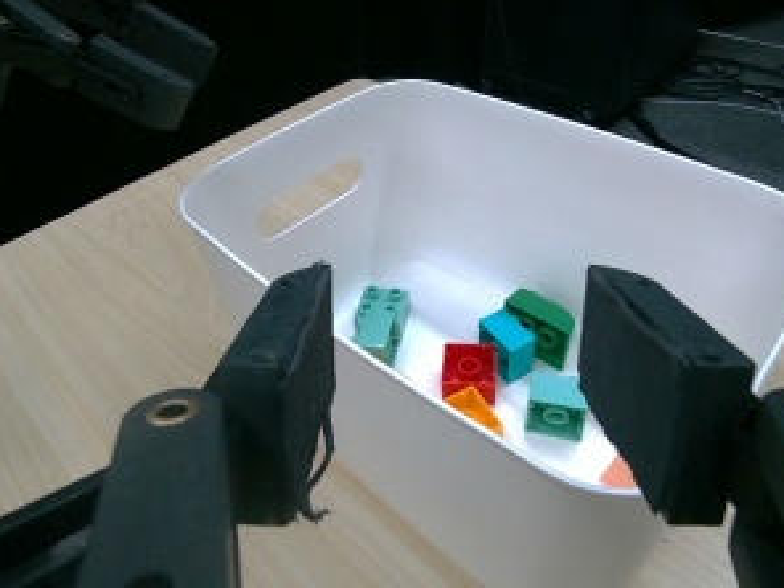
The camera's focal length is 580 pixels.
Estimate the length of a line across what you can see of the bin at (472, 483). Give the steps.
Real size: about 21.5 cm
Edges: (352, 470), (581, 126)
Apparent size = sqrt((581 - 352)^2 + (470 - 126)^2) = 413 px
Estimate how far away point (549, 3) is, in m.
1.676
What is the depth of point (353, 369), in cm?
21.2
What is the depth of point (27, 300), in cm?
45.6
